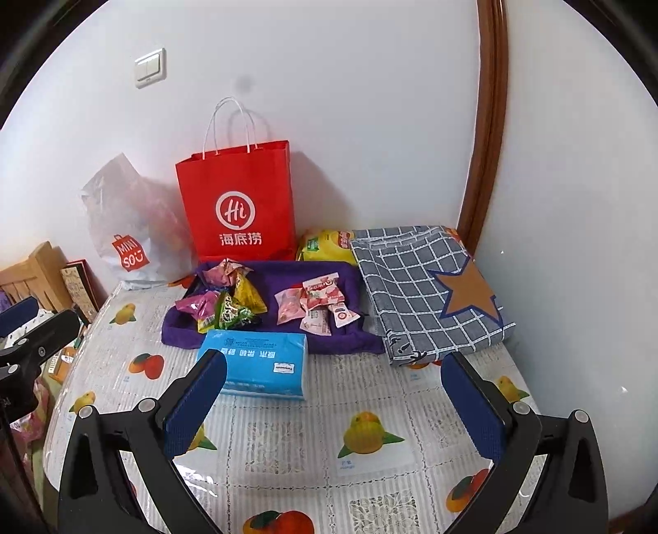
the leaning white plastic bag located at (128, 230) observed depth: 38.8 centimeters.
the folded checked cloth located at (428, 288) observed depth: 48.2 centimeters.
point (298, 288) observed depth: 46.6 centimeters.
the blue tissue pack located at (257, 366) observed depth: 30.1 centimeters.
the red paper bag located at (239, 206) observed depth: 45.5 centimeters.
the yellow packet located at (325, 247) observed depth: 56.1 centimeters.
